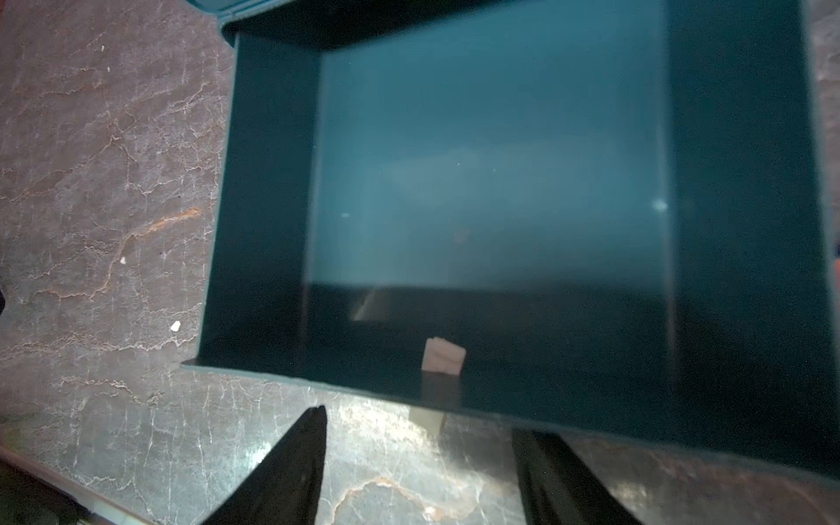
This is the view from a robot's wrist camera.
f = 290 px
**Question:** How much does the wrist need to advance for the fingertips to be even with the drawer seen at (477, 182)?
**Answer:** 8.9 centimetres

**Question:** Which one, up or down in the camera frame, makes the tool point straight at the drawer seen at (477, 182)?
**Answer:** up

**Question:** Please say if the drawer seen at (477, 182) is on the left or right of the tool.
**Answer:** right

